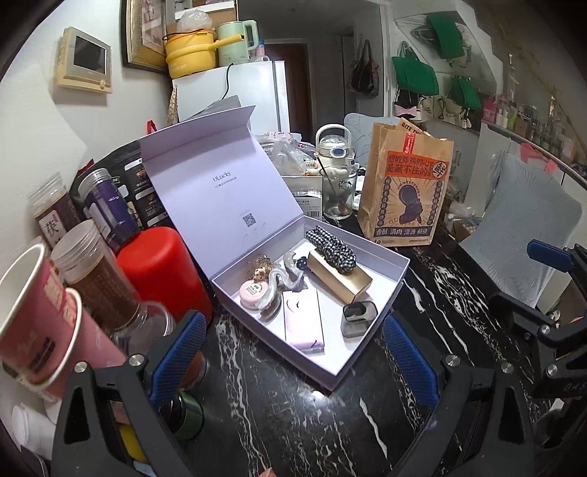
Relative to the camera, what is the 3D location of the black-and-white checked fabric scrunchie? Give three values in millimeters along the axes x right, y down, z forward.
[68, 11, 319]
